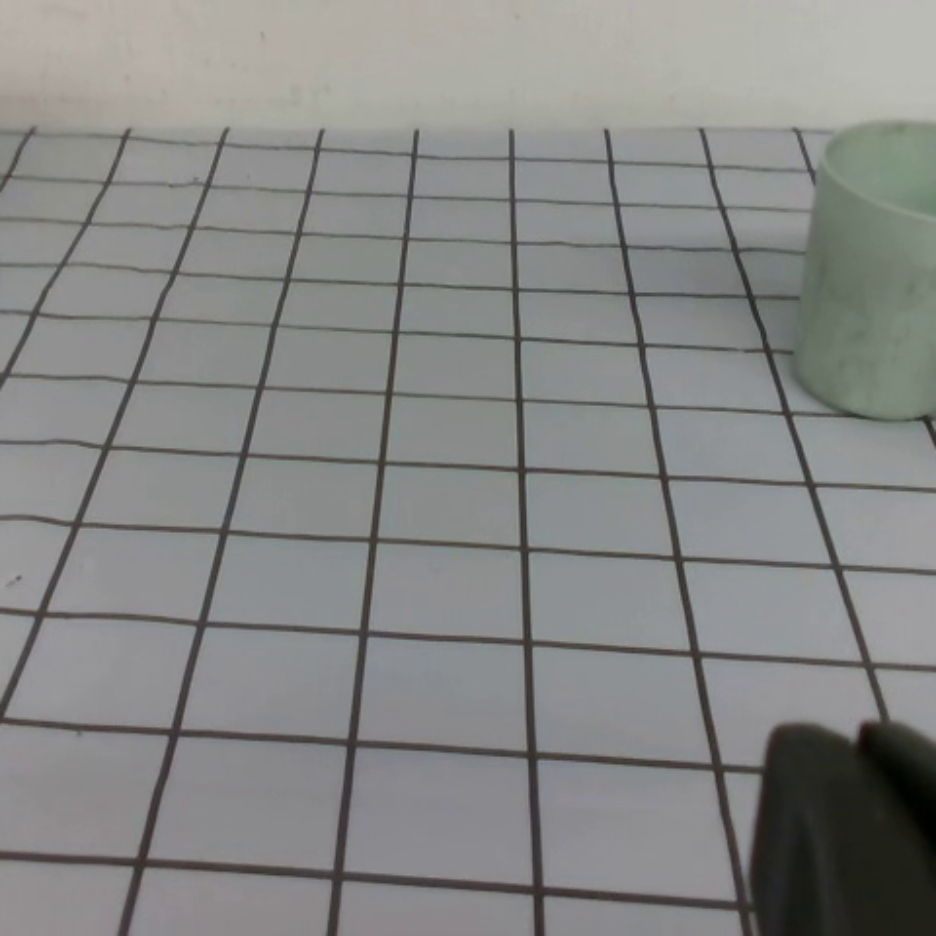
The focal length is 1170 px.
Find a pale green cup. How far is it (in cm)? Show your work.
Location: (896, 262)
Endpoints: (889, 420), (920, 124)
Apparent span = sqrt((920 - 889)^2 + (420 - 124)^2) = 298 px
True span ≈ 9.8 cm
Depth = focal length * true span / apparent span = 1170 * 9.8 / 298 = 38.5 cm
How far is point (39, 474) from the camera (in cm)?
36.1
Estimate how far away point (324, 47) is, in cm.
51.4
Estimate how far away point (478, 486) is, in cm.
36.3
